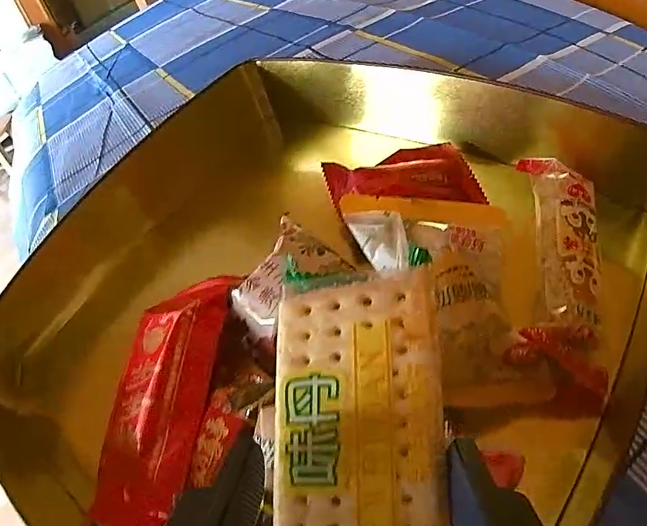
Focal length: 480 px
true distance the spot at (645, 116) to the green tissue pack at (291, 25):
No green tissue pack visible.
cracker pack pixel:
(360, 432)
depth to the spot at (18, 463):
17.3 cm.
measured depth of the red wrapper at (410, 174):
23.6 cm.
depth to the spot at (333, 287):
14.1 cm.
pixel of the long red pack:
(155, 394)
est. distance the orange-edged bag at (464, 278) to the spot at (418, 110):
13.9 cm.
